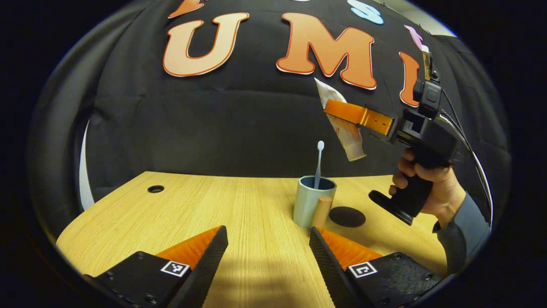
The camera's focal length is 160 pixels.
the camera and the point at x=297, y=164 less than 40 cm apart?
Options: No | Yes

No

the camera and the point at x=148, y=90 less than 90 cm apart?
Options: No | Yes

Yes

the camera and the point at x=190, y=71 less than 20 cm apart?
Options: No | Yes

No

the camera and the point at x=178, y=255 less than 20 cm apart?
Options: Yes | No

Yes

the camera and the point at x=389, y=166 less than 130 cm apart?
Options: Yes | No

Yes

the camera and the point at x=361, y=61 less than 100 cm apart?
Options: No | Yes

Yes

